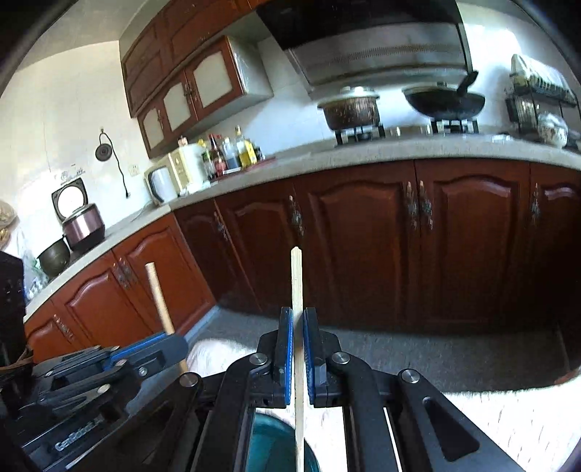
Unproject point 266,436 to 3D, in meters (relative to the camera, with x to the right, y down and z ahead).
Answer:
(-0.024, 0.168, 0.161)

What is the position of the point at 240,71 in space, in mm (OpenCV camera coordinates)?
(-257, -919, 792)

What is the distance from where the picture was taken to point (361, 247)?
0.738 meters

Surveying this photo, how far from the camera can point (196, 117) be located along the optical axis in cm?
102.7

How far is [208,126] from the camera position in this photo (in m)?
1.246

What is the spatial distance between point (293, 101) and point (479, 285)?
1256 millimetres

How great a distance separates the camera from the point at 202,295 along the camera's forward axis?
1309mm

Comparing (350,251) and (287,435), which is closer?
(287,435)

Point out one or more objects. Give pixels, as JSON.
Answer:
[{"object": "flat-sided chopstick", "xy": [297, 291]}]

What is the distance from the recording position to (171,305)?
111.7cm

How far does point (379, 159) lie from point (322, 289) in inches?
22.48

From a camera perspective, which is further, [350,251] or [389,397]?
[350,251]

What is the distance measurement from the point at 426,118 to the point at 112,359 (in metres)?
1.263

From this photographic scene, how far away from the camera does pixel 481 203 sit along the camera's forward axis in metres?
0.460

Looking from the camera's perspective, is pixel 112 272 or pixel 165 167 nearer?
pixel 112 272

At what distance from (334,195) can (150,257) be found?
37.45 inches

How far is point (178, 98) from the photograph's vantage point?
986 millimetres

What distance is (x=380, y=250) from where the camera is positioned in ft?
2.334
